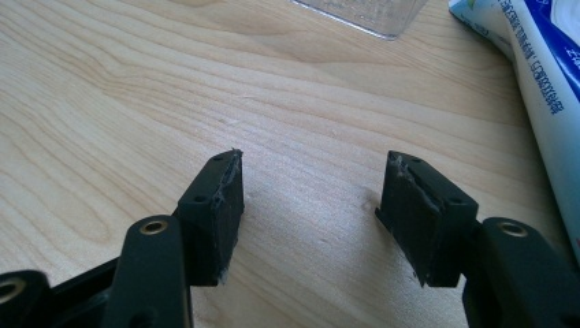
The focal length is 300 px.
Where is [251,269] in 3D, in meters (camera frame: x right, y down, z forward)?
(-0.013, 0.035, 0.099)

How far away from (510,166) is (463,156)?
18mm

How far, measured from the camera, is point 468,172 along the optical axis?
0.381 ft

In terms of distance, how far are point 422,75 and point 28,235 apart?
0.174 meters

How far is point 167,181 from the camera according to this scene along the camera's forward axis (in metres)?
0.114

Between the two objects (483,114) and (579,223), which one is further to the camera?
(483,114)

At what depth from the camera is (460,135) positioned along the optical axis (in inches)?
4.91

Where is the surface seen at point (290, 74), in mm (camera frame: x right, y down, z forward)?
(1, -43, 142)

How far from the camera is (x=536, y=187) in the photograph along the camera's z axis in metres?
0.113

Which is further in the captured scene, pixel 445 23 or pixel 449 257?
pixel 445 23

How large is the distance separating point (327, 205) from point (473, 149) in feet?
0.218

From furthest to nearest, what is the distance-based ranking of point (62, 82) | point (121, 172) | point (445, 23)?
point (445, 23), point (62, 82), point (121, 172)

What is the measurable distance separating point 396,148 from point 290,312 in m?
0.074

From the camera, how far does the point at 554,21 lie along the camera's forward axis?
11.0 centimetres

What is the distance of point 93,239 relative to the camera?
10.3cm

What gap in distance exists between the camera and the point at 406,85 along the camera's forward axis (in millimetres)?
139

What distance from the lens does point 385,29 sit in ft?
0.495

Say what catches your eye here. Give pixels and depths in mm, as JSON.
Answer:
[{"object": "tube", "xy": [547, 75], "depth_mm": 99}]
